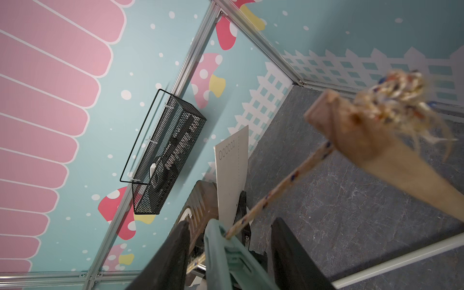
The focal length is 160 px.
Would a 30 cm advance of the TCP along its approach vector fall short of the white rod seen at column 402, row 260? No.
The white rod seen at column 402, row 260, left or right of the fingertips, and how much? That's 32.6 cm right.
